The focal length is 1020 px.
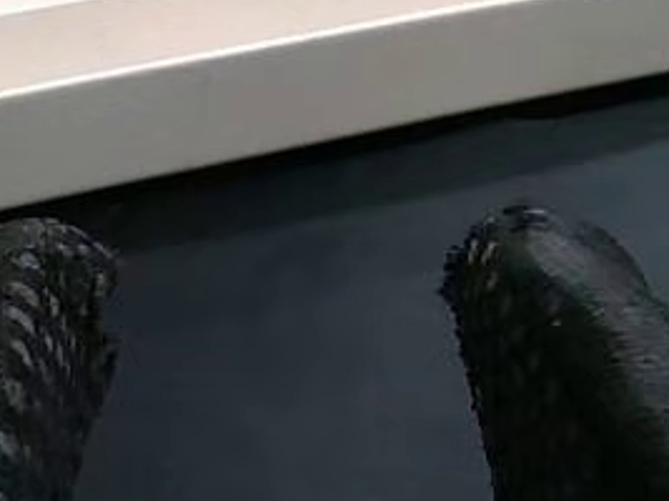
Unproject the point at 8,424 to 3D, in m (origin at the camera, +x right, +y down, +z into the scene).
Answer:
(-0.022, 0.012, 0.066)

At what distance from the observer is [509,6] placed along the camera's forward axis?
0.957ft

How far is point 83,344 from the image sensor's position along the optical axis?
89 millimetres

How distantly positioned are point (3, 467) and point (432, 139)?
0.244 metres

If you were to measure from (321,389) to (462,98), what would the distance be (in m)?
0.124

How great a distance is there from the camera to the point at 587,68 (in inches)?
12.50

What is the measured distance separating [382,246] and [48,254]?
0.552ft

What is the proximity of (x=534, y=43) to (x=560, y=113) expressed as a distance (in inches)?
0.91

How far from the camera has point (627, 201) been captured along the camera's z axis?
0.894ft

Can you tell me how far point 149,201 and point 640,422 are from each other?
0.689 feet

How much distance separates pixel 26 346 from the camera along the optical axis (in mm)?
75

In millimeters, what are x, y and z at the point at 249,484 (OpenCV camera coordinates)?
(-16, 43, 187)

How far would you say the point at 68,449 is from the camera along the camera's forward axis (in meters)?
0.078

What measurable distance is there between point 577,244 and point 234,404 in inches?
5.05

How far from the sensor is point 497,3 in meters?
0.290

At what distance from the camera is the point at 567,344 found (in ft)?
0.255

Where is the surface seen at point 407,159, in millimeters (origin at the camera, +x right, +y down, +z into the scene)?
(19, -26, 287)

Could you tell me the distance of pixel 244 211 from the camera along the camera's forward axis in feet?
0.864
